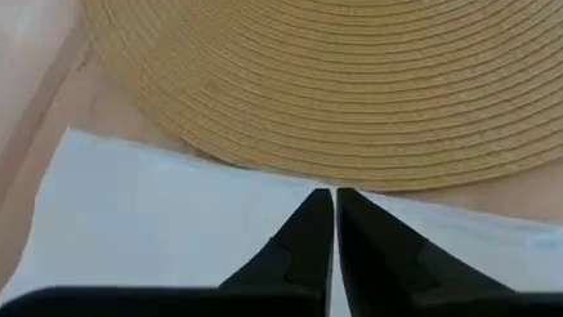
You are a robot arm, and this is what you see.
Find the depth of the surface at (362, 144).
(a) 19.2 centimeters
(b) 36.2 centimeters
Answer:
a
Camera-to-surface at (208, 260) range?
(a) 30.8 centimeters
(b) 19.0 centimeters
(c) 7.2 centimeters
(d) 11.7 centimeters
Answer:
b
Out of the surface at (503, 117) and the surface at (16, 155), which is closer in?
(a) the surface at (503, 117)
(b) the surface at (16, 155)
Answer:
a
